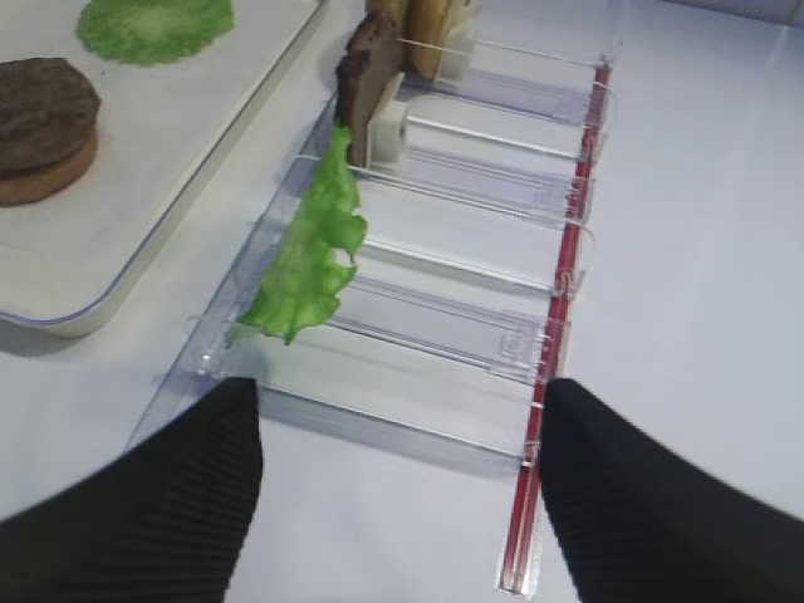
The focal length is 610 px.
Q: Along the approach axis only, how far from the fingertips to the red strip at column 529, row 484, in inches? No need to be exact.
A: About 5 in.
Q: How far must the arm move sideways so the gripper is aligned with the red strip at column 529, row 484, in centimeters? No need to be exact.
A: 6 cm to the right.
